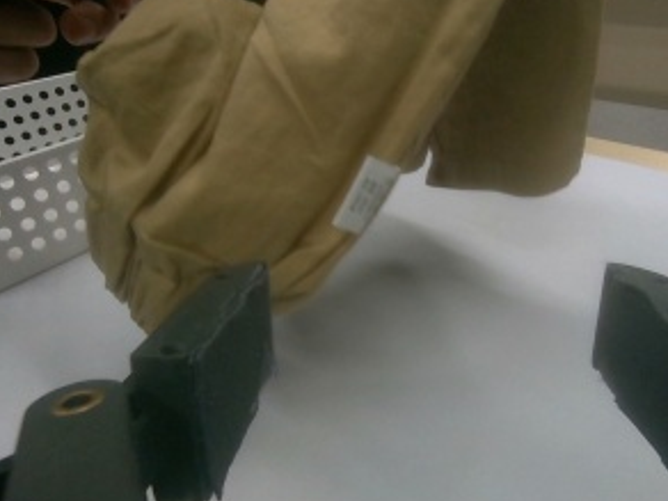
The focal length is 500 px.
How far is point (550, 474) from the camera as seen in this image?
0.196 m

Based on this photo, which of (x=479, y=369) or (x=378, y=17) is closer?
(x=378, y=17)

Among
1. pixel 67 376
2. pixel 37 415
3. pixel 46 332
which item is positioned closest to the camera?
pixel 37 415

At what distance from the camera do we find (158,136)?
185 mm

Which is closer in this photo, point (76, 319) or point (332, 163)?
point (332, 163)

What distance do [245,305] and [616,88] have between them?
1.811m

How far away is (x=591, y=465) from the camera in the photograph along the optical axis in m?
0.197

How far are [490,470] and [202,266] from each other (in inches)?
5.66

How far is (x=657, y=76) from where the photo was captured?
1446 millimetres

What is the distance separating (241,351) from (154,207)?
0.113 meters

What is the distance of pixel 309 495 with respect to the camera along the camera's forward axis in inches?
8.12

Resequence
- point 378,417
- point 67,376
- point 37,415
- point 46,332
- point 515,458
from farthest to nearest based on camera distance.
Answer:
point 46,332
point 67,376
point 378,417
point 515,458
point 37,415

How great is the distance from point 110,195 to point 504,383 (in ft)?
0.633

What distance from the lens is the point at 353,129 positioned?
0.164 m

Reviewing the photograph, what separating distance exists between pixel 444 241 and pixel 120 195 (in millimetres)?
228

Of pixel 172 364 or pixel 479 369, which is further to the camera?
pixel 479 369

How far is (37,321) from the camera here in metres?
0.330

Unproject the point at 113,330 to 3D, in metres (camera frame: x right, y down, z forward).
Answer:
(-0.131, 0.048, 0.313)

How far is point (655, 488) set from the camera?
18.4 centimetres

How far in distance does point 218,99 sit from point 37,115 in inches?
17.66

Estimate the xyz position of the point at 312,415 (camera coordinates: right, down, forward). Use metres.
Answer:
(-0.010, 0.079, 0.240)

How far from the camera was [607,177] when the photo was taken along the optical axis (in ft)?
1.334

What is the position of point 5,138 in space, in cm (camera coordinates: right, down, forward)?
(-31.7, -10.9, 52.2)
